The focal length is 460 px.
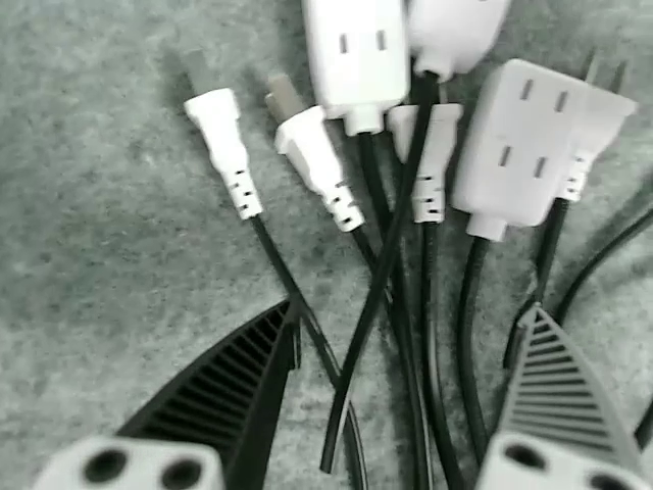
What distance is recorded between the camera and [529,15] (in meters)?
0.167

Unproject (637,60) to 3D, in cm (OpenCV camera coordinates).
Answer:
(11.5, -6.8, 17.0)

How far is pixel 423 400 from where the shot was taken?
156mm

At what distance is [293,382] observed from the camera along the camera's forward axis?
154 millimetres

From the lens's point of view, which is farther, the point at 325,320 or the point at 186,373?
the point at 325,320

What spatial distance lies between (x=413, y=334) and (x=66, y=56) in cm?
14.6

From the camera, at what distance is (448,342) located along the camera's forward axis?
0.159m

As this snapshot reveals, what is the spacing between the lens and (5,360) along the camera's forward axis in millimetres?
147

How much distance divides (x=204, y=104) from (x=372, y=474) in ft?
0.425

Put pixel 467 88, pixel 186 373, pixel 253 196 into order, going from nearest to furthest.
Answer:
pixel 186 373
pixel 253 196
pixel 467 88

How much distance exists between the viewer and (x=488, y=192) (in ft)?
0.479

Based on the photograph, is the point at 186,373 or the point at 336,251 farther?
the point at 336,251

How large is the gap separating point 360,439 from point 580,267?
0.319ft

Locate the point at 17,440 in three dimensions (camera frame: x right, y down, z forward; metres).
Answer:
(-0.098, 0.061, 0.145)

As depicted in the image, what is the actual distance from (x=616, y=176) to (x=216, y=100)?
141 millimetres

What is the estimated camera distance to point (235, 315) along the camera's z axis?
153 mm

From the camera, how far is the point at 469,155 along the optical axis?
5.74 inches

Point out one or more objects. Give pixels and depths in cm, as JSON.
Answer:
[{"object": "tangled plugs", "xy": [227, 144], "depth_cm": 13.8}, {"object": "white sockets", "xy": [356, 52], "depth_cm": 14.0}]
